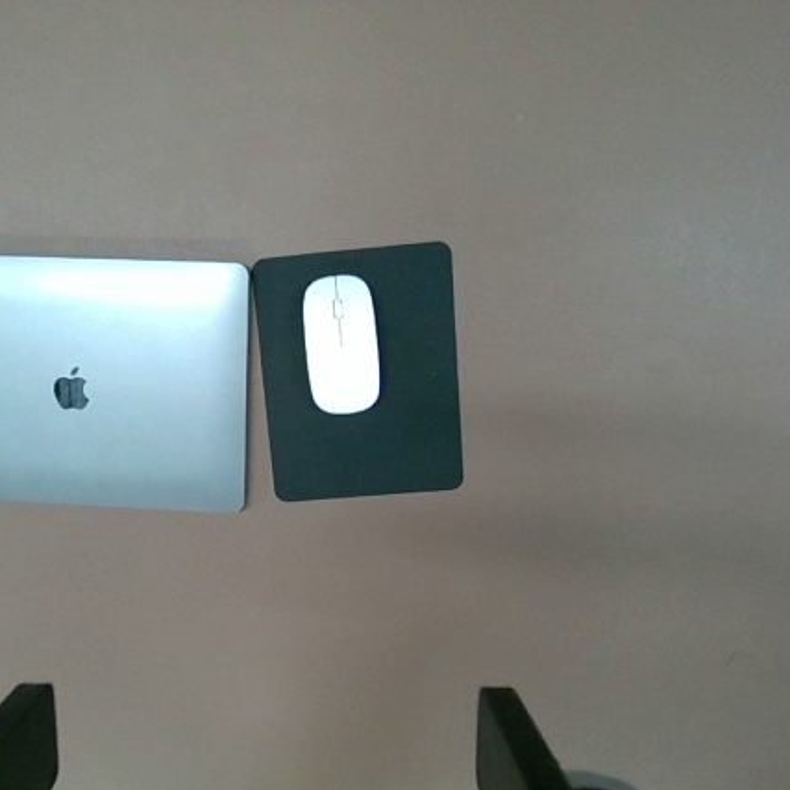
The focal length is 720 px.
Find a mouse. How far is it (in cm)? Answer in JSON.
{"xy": [343, 346], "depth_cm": 59.7}
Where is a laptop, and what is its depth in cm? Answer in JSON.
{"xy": [67, 382], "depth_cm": 61.1}
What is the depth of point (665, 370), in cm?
59.6
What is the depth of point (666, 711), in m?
0.66
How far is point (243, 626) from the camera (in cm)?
65.7
